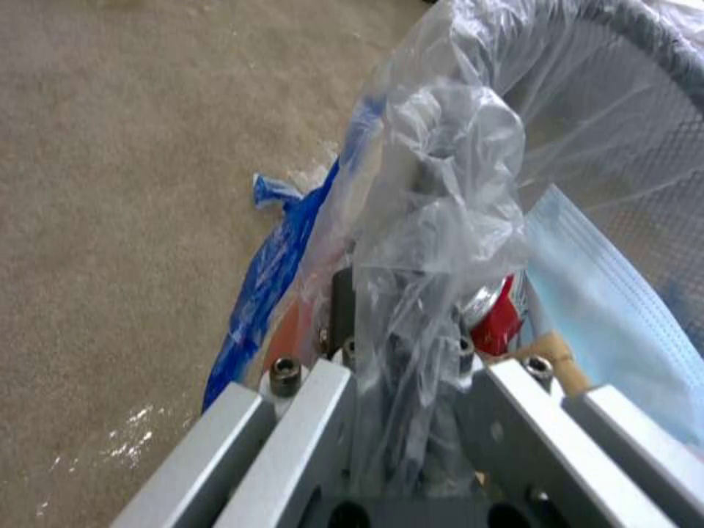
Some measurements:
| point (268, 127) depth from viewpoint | 69 centimetres |
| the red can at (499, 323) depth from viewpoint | 13 centimetres |
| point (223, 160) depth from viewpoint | 59 centimetres |
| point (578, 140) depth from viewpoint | 16 centimetres |
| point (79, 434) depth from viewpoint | 32 centimetres |
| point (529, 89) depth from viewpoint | 14 centimetres |
